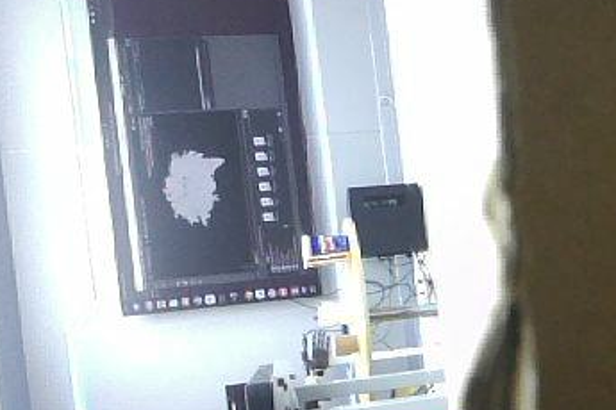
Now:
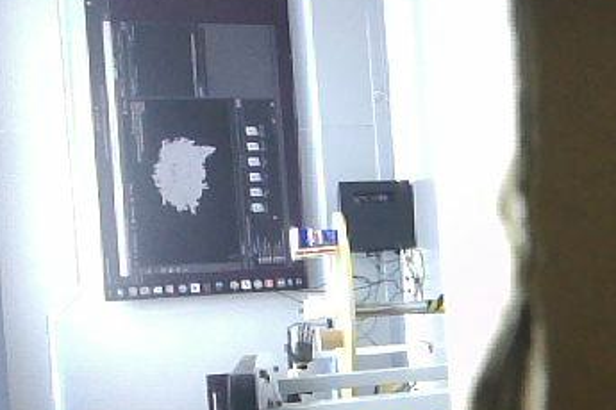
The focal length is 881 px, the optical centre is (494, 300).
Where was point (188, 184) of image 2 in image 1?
[199, 196]
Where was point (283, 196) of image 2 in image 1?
[293, 205]
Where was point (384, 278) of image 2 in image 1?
[397, 282]
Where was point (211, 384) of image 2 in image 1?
[230, 394]
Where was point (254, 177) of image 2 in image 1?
[264, 187]
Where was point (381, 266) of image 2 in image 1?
[393, 270]
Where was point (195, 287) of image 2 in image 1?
[210, 299]
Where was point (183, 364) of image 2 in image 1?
[201, 376]
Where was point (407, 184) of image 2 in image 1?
[417, 187]
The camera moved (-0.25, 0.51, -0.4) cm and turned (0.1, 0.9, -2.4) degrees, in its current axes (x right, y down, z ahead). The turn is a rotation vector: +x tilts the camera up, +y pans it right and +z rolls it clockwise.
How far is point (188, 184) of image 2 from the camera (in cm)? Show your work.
In image 1: (199, 196)
Lens distortion: small
With the camera's turn undone = (199, 196) rotated by (-0.1, -0.9, 2.4) degrees = (188, 184)
Parallax in x = 188 - 188 = 0 px, too small to triangulate
Depth ≈ 450.2 cm
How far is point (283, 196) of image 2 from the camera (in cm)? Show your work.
In image 1: (293, 205)
Lens distortion: small
With the camera's turn undone = (293, 205) rotated by (-0.1, -0.9, 2.4) degrees = (283, 198)
Parallax in y = 198 - 196 = 2 px, too small to triangulate
Depth ≈ 459.3 cm
